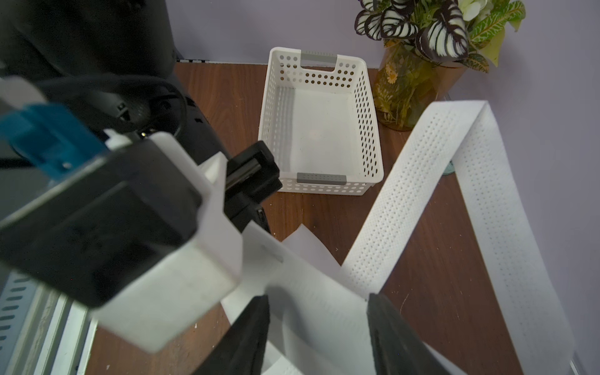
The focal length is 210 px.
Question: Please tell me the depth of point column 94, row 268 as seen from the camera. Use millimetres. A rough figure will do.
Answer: Its depth is about 47 millimetres.

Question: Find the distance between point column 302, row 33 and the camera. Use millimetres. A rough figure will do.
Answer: About 538 millimetres.

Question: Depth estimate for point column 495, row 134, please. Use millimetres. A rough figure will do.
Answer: Point column 495, row 134 sits about 115 millimetres away.

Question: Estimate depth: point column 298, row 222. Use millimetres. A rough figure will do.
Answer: Maybe 396 millimetres.

